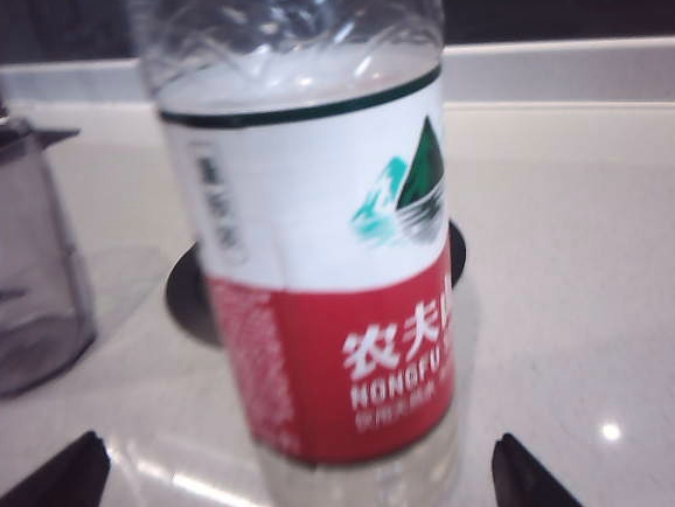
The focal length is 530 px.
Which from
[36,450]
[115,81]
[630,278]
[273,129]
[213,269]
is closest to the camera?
[273,129]

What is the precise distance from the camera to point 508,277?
0.269 metres

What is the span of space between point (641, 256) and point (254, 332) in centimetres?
23.1

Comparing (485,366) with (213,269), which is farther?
(485,366)

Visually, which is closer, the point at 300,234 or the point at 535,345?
the point at 300,234

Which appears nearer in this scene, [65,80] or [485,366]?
[485,366]

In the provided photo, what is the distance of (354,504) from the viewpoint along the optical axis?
0.506ft

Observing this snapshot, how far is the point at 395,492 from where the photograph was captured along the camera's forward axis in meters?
0.160

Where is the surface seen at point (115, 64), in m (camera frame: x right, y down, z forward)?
(-0.293, -0.249, 0.709)

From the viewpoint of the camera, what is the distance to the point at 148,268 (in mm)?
324

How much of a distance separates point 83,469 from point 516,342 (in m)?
0.178

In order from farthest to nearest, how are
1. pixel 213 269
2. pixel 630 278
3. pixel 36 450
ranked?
pixel 630 278 → pixel 36 450 → pixel 213 269

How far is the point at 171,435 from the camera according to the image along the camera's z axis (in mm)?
205

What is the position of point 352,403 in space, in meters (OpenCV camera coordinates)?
(0.003, 0.036, 0.126)

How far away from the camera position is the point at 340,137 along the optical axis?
9.7 centimetres

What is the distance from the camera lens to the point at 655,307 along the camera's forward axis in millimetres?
234

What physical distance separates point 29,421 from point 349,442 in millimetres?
157

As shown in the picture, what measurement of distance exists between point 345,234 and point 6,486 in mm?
171

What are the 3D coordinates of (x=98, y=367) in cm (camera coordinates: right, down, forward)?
(-10.8, 5.2, 24.6)

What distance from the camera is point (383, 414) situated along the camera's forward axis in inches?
5.10

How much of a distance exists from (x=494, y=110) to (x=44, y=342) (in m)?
0.438

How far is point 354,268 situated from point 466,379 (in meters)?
0.121

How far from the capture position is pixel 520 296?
0.254 m
